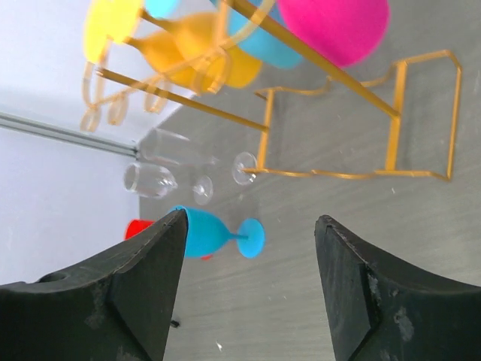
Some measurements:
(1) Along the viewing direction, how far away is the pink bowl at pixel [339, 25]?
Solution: It's about 0.272 m away.
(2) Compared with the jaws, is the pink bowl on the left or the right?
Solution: Hmm, right.
